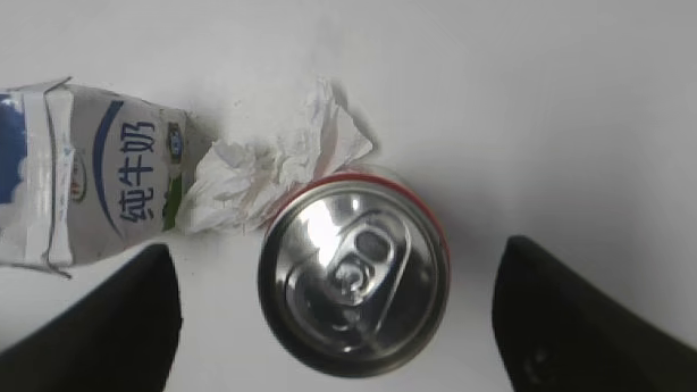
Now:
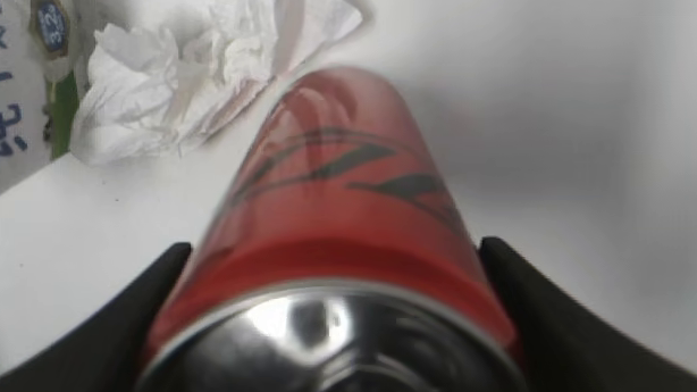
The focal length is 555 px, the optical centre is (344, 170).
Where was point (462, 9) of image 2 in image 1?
[437, 144]
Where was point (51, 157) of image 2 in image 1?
[163, 228]
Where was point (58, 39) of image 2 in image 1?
[177, 152]
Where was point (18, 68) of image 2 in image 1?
[156, 166]
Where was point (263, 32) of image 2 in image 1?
[311, 149]
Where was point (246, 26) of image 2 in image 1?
[301, 146]
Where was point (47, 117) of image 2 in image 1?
[165, 200]
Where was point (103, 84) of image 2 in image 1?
[205, 179]
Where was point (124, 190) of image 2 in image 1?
[196, 263]
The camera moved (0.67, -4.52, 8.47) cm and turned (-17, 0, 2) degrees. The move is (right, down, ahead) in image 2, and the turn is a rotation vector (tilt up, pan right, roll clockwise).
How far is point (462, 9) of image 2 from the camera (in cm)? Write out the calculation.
Same point in image 1: (437, 144)
Lens distortion: small
With the camera's turn undone = (437, 144) rotated by (17, 0, -2) degrees = (439, -32)
Shift in y = -32 − 9 = -41 px
Pixels from centre = -32 − 170 = -202 px
Depth = (focal length × move down − pixels from centre × move ahead) / shift = (555 × (-4.52) − (-202) × 8.47) / (-41) = (-2508.6 − (-1710.94)) / (-41) = -797.66 / (-41) = 19.5 cm
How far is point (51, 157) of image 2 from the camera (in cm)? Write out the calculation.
Same point in image 1: (163, 228)
Lens distortion: small
With the camera's turn undone = (163, 228) rotated by (17, 0, -2) degrees = (160, 68)
Shift in x = 160 − 51 = 109 px
Pixels from centre = 160 − 344 = -184 px
Depth = (focal length × move right − pixels from centre × move ahead) / shift = (555 × 0.67 − (-184) × 8.47) / 109 = (371.85 − (-1558.48)) / 109 = 1930.33 / 109 = 17.7 cm
